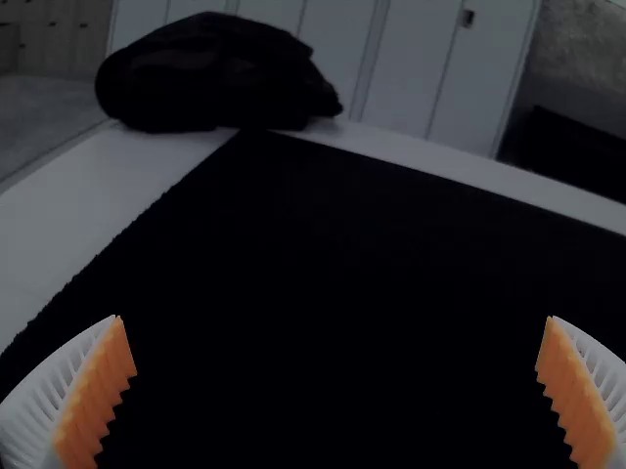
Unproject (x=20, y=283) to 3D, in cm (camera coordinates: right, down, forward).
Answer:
(-30.0, 3.7, 41.6)

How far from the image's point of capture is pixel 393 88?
135.47 inches

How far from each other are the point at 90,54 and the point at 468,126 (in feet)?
9.64

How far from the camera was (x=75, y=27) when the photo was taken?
11.471 ft

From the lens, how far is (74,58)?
3.62 m

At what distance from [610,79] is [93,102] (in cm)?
385.8

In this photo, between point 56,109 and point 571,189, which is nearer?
point 571,189

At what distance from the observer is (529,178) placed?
1064 millimetres

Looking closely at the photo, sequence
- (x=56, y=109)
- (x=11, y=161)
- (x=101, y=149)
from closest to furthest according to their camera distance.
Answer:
(x=101, y=149)
(x=11, y=161)
(x=56, y=109)

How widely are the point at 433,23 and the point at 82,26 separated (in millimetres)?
2701

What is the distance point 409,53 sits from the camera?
10.866ft

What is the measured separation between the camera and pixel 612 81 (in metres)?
3.54

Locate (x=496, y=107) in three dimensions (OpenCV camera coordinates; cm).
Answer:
(103.6, -91.1, 337.5)

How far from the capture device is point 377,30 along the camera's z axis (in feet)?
10.72

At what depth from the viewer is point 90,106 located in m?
3.17

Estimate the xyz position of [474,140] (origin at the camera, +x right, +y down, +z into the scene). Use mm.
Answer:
(905, -705, 3508)

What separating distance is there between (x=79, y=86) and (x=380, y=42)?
231.3 cm

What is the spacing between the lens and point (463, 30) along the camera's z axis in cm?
317.7

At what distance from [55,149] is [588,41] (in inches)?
145.97

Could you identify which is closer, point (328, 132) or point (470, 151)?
point (328, 132)

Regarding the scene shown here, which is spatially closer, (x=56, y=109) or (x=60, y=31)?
(x=56, y=109)

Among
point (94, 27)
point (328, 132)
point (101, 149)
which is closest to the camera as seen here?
point (101, 149)

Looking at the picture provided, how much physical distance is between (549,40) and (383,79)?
1.36m
